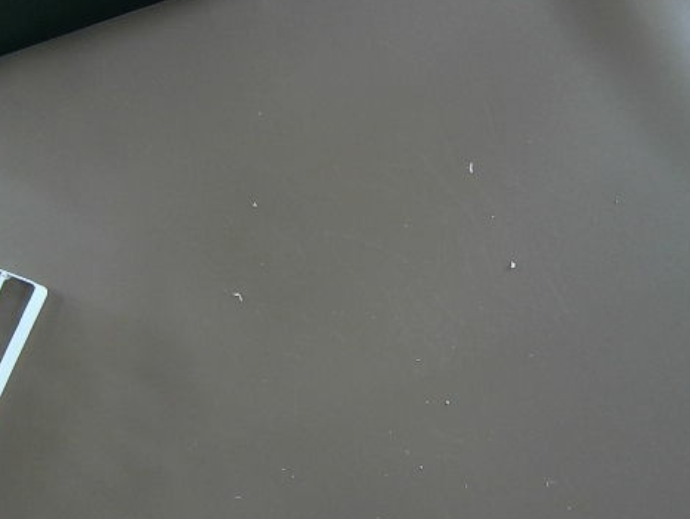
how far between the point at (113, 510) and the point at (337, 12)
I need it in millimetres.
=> It comes to 365 mm.
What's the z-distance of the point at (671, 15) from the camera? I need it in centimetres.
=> The camera is 47.8 cm from the point at (671, 15).
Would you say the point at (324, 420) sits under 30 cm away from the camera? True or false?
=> False
